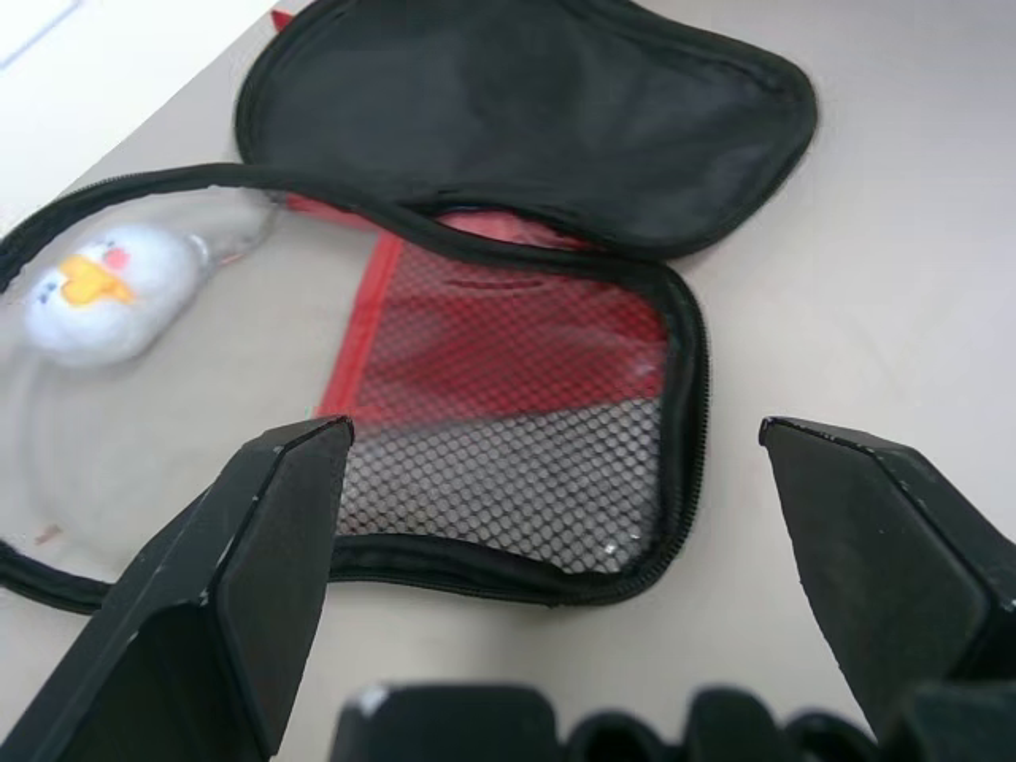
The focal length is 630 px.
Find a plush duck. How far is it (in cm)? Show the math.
Location: (118, 292)
Edges: (49, 356), (174, 232)
Apparent size = √((174 - 49)² + (356 - 232)²) = 176 px
Actual size ≈ 7.0 cm
Depth = focal length · actual size / apparent size = 630 · 7.0 / 176 = 25.1 cm
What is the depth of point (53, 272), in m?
0.252
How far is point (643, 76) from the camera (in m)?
0.251
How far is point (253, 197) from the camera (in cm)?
28.4
